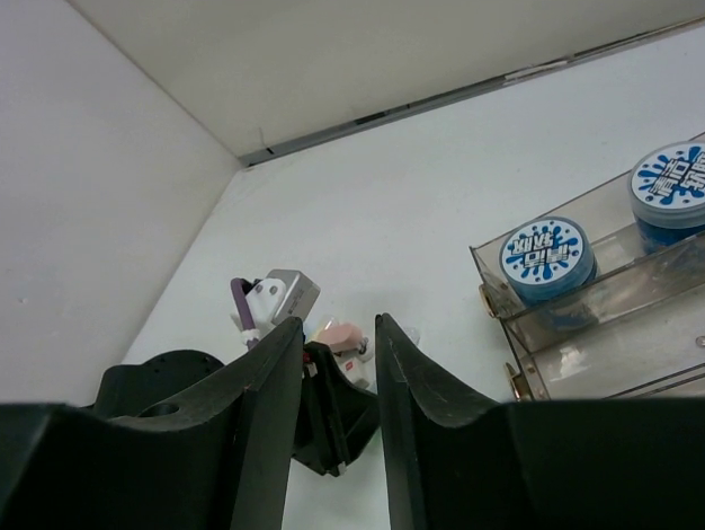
Prompt: How far back is the point at column 166, row 78 relative to the point at column 506, row 143, as seen by the camera? Report lengths in metres.
Response: 0.328 meters

Prompt: the depth at the point at column 665, row 153? Report lengths in metres.
Response: 0.312 meters

Prompt: How far are the point at column 237, row 188 and the point at column 442, row 241 from each other? Report lengths in metres.
Response: 0.577 meters

Prompt: How much greater is the camera distance to the point at column 279, row 121 than to the point at column 442, row 241? Report lengths in metres.
Response: 0.375 meters

Prompt: Verify: the point at column 398, row 275 has smaller depth from the camera than the point at column 237, row 188.
Response: yes

Prompt: Estimate the true distance between the point at column 506, row 143 and the point at column 398, row 275. Report lengths in metres.
Response: 0.207 meters

